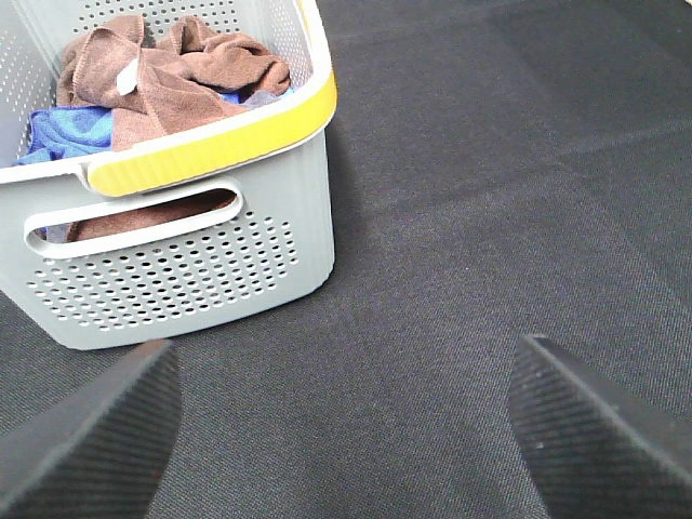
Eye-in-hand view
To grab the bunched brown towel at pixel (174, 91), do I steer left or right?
left
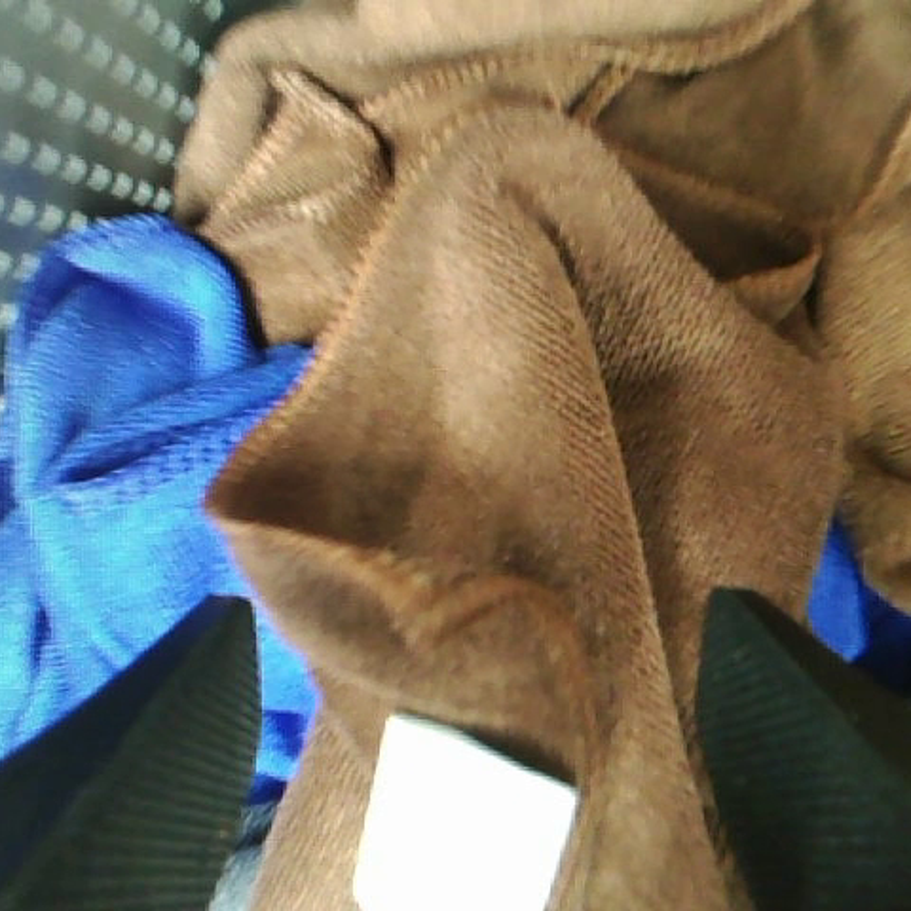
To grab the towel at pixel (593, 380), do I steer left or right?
right
